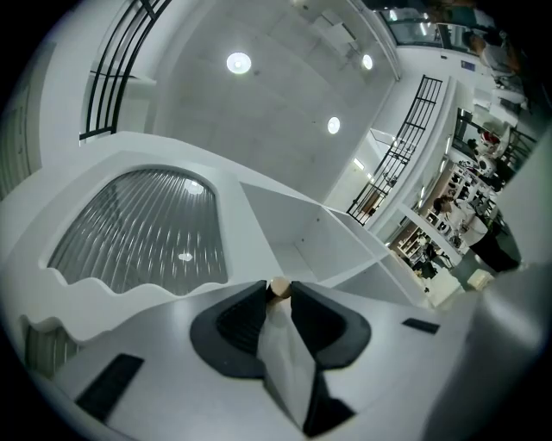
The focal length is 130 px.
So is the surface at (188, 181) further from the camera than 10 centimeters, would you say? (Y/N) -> Y
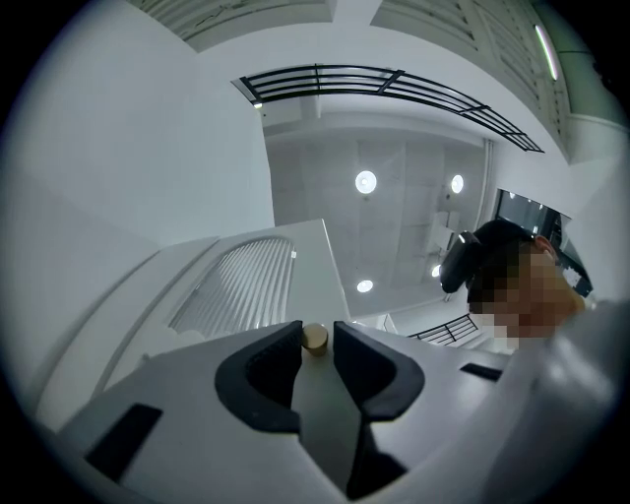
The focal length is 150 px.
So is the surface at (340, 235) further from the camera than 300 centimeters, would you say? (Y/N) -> Y
